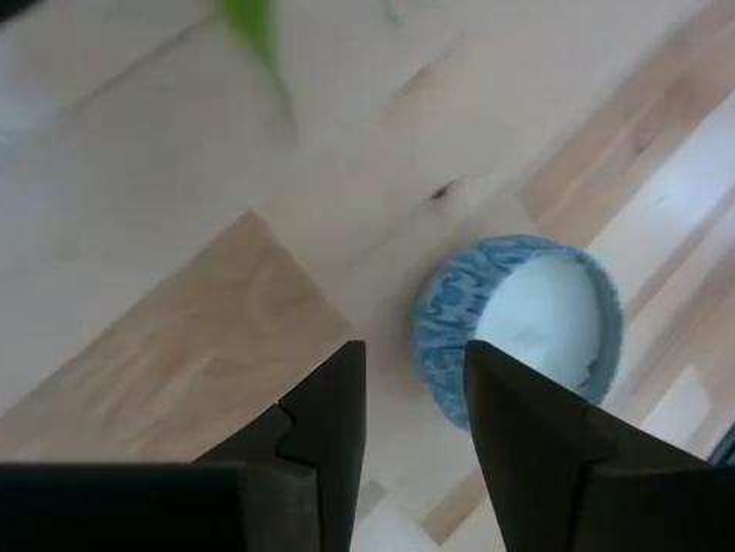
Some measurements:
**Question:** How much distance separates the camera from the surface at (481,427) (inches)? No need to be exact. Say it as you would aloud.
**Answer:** Four inches

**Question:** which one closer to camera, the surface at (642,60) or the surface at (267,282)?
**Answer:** The surface at (267,282)

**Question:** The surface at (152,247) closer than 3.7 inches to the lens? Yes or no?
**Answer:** No

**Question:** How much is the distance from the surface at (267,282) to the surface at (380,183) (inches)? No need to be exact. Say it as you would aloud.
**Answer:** Two inches

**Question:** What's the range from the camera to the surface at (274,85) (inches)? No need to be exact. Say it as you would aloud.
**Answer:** Five inches

